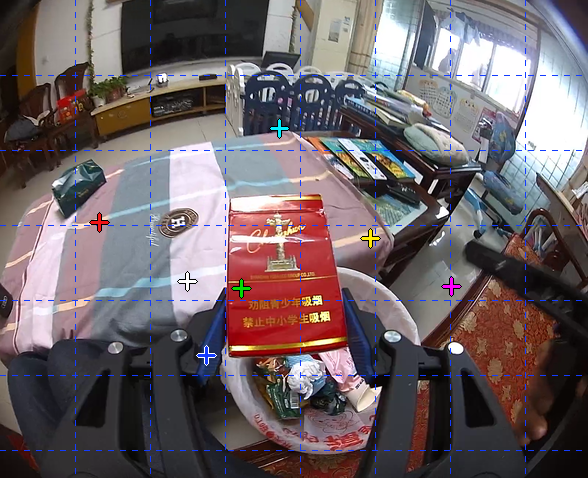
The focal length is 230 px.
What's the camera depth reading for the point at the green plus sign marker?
105mm

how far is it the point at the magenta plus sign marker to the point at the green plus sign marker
1237mm

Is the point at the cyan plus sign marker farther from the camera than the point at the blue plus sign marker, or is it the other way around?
The point at the cyan plus sign marker

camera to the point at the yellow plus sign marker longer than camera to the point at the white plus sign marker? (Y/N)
Y

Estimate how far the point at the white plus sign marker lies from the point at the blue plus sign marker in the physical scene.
282mm

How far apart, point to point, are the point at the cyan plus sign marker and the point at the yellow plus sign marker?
1560mm

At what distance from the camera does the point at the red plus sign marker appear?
375mm

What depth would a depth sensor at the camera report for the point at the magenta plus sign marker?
924mm

